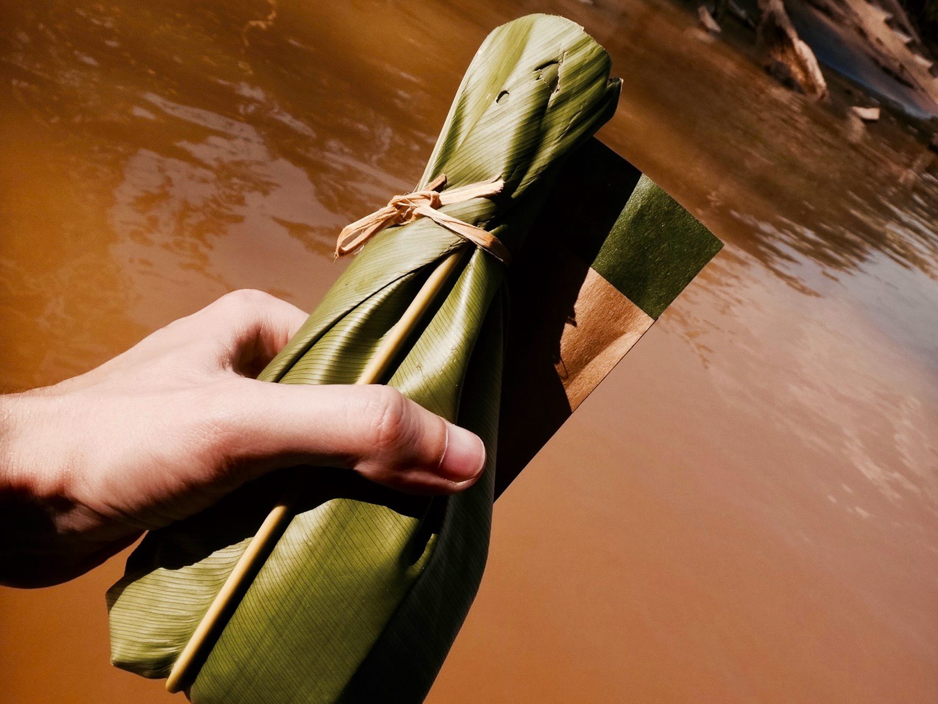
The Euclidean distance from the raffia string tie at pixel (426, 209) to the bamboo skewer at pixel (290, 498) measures 0.090 metres.
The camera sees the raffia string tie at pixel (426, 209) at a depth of 0.231 metres.
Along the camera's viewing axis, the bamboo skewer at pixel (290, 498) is 0.210 metres out.
